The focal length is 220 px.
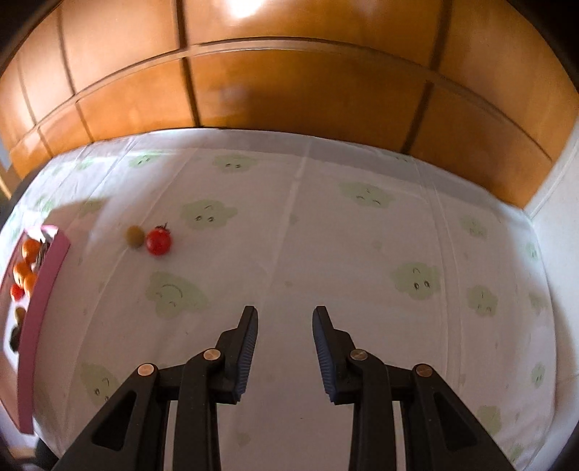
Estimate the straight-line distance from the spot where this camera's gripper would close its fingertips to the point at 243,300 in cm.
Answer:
6.5

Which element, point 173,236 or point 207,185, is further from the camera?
point 207,185

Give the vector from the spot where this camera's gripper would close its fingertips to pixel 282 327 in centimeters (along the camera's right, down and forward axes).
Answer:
(-0.3, 2.3, 4.3)

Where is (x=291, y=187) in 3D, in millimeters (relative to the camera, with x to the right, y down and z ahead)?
(7, -77, 255)

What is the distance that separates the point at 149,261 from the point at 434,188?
390 mm

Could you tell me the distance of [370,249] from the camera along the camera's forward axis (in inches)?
8.43

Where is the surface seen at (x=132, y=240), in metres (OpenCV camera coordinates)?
(-0.161, -0.014, 0.196)

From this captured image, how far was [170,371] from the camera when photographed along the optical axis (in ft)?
0.225

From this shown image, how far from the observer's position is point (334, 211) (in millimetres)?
238

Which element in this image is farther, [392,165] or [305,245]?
[392,165]

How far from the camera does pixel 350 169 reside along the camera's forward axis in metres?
0.280

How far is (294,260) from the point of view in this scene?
20.5cm

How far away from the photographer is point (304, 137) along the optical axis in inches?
12.52

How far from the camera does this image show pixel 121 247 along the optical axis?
204 mm

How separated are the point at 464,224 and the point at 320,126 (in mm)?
271

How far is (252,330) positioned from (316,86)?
1.095 ft

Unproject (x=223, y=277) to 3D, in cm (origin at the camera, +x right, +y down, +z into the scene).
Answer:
(-5.5, 2.1, 19.4)

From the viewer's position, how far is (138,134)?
0.350 metres

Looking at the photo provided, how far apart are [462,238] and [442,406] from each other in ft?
0.892

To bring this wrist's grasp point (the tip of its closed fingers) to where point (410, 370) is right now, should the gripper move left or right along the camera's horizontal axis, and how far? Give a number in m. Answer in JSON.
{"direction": "right", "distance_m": 0.048}

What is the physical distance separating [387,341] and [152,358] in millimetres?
201

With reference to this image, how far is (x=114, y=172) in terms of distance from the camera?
27.9 cm

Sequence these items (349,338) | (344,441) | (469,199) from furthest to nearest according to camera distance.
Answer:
(469,199) > (344,441) > (349,338)

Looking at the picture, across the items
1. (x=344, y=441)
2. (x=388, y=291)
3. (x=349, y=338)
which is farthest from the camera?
(x=388, y=291)

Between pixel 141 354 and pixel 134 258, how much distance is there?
10.2 cm

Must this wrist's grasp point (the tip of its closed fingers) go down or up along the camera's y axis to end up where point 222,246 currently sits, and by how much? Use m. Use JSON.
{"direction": "up", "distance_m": 0.043}

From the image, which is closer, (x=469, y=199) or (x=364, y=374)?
(x=364, y=374)
